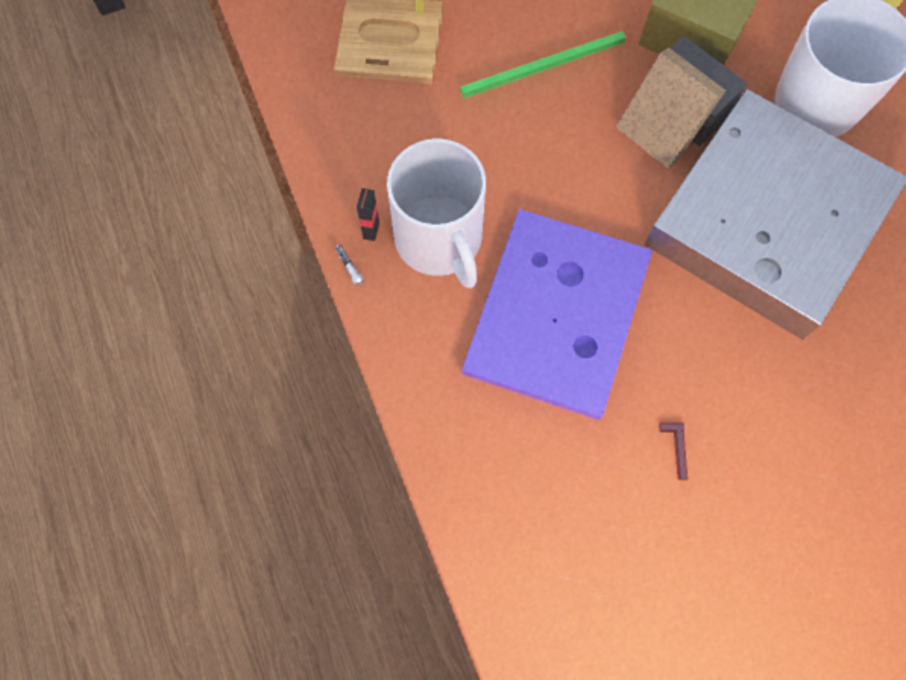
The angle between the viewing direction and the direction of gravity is 18 degrees.
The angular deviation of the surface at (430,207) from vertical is 89 degrees.
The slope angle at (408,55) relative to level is 0 degrees.
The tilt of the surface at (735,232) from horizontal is 0 degrees.
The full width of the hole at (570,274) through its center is 25 mm.
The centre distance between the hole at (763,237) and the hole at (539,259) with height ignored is 196 mm.
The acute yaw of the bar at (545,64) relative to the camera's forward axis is 68 degrees.
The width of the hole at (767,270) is 24 mm.
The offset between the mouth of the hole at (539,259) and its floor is 8 mm.
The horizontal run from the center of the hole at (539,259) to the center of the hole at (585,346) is 92 mm.
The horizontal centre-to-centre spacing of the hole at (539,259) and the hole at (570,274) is 31 mm.
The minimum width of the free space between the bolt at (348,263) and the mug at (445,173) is 40 mm.
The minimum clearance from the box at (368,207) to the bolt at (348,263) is 21 mm.
